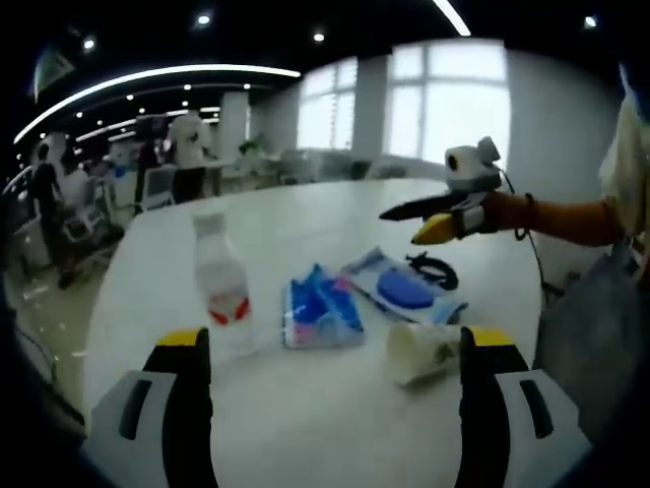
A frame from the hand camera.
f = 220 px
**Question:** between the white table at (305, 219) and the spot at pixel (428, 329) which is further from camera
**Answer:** the white table at (305, 219)

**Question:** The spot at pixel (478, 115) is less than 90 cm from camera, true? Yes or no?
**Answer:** no

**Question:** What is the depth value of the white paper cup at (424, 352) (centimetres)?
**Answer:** 17.3 cm

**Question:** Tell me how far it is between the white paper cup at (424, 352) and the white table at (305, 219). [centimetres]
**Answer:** 54.6 cm

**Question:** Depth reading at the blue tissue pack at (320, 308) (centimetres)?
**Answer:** 27.1 cm

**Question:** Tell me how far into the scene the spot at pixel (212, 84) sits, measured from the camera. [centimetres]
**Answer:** 338.0 cm

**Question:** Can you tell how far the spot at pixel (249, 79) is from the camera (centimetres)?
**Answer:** 387.0 cm

